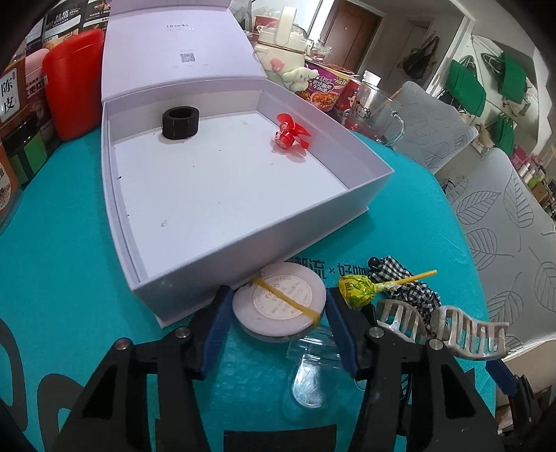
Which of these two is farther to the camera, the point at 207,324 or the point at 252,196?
the point at 252,196

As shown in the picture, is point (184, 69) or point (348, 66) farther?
point (348, 66)

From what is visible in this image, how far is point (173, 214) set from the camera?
0.149 metres

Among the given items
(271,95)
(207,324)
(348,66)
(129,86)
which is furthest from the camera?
(348,66)

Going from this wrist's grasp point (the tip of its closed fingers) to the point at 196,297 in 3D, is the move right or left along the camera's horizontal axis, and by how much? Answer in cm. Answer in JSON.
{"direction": "left", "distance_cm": 4.2}

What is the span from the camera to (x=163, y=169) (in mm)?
172

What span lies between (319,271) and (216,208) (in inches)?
3.71

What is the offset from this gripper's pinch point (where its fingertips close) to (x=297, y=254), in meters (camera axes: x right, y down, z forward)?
(0.016, -0.020, 0.031)

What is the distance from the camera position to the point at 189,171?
179 mm

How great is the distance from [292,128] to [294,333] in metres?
0.212

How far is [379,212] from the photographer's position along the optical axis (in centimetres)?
22.1

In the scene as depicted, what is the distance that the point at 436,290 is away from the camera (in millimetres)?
180

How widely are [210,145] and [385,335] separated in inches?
8.85

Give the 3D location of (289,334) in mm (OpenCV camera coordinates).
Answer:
(6, 49, 97)

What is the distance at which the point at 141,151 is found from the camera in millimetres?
179

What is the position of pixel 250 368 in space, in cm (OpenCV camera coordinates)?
(-1.5, 7.8, 10.6)

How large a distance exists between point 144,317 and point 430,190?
405 millimetres

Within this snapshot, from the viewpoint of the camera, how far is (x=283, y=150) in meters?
0.234

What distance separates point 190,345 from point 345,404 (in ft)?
0.357

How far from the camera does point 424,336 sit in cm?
12.2

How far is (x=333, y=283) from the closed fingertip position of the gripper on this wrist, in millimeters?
50

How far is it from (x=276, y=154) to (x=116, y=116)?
7.59 inches

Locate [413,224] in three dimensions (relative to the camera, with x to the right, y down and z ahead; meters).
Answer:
(0.171, -0.014, 0.228)

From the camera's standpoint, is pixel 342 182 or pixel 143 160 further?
pixel 342 182

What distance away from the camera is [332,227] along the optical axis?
0.173 m

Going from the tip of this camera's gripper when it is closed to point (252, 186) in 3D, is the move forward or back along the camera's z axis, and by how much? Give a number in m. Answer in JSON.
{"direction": "forward", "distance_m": 0.057}

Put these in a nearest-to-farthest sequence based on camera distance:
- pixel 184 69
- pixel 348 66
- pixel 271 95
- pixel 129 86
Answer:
1. pixel 129 86
2. pixel 184 69
3. pixel 271 95
4. pixel 348 66
